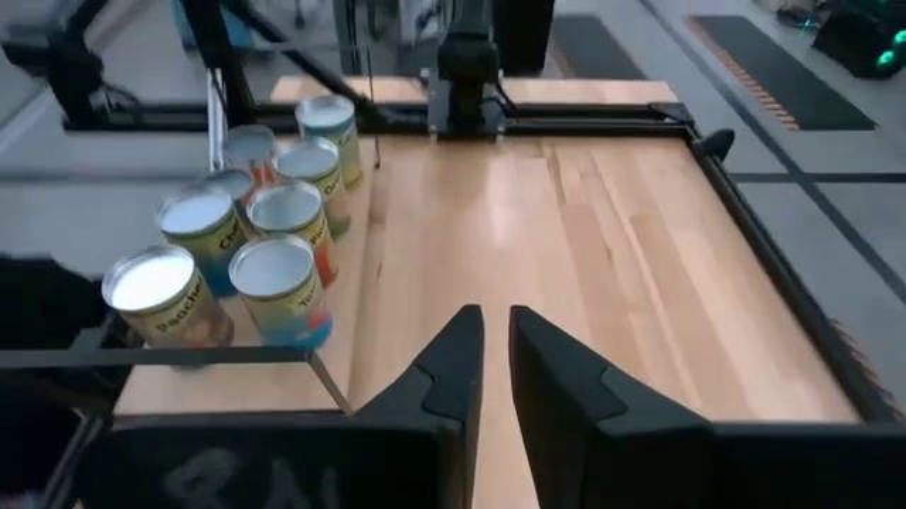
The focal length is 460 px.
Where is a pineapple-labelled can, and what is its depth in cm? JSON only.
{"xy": [275, 277], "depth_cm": 36.9}
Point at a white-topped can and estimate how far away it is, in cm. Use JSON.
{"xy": [156, 290], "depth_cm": 35.9}
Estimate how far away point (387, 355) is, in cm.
48.0
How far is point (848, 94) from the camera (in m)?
2.732
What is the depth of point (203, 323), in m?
0.395
